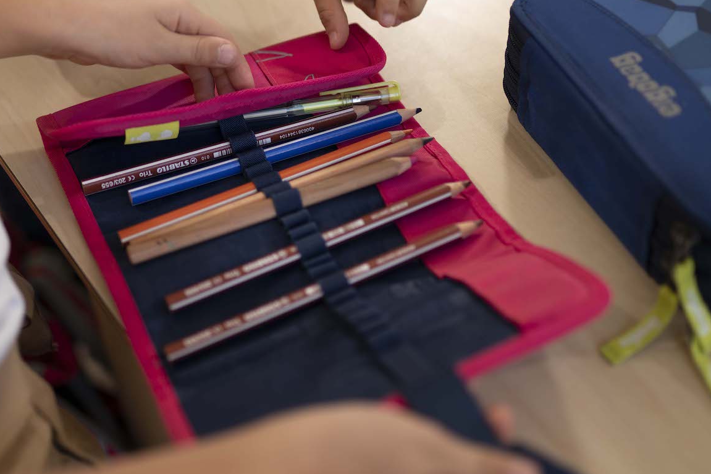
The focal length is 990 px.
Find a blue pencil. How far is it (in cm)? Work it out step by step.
Pixel: (269, 154)
Edge pixels: (128, 199), (417, 110)
Span in the image = sqrt((417 - 128)^2 + (199 - 110)^2) = 302 px
Real span ≈ 15.9 cm
Distance from the camera = focal length * real span / span in the image = 990 * 15.9 / 302 = 52.1 cm
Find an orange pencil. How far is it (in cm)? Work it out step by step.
Pixel: (252, 189)
Edge pixels: (121, 236), (408, 130)
Span in the image = sqrt((408 - 121)^2 + (236 - 130)^2) = 306 px
Real span ≈ 15.5 cm
Distance from the camera = focal length * real span / span in the image = 990 * 15.5 / 306 = 50.1 cm
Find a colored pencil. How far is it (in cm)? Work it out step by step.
Pixel: (314, 290)
Edge pixels: (165, 355), (477, 221)
Span in the image = sqrt((477 - 165)^2 + (355 - 221)^2) = 340 px
Real span ≈ 15.8 cm
Distance from the camera = focal length * real span / span in the image = 990 * 15.8 / 340 = 46.0 cm
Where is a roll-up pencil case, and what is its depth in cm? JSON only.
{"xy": [344, 322], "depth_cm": 45.3}
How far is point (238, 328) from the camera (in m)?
0.454
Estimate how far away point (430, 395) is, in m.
0.412
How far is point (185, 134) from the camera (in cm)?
53.2
